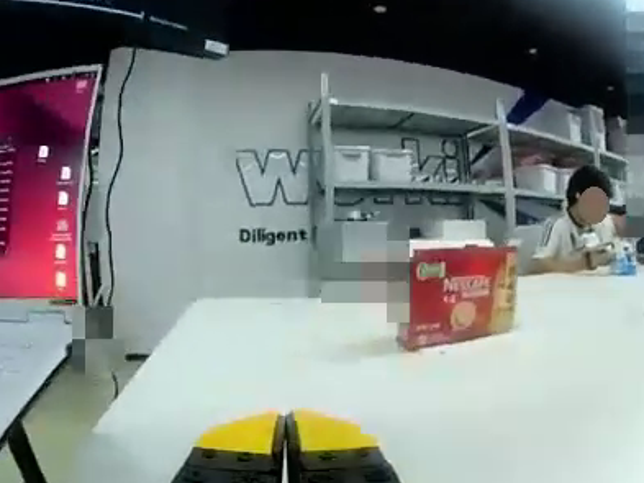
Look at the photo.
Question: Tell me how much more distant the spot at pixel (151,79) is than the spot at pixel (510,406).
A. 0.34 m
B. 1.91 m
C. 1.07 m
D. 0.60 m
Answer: B

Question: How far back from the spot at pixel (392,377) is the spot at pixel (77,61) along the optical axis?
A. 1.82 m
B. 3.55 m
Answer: A

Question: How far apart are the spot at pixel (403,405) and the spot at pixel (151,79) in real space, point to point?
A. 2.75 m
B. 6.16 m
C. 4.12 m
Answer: A

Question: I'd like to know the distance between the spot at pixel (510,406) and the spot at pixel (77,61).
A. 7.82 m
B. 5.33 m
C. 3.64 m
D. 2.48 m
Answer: C

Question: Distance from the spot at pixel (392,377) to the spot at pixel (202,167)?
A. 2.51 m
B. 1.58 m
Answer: A

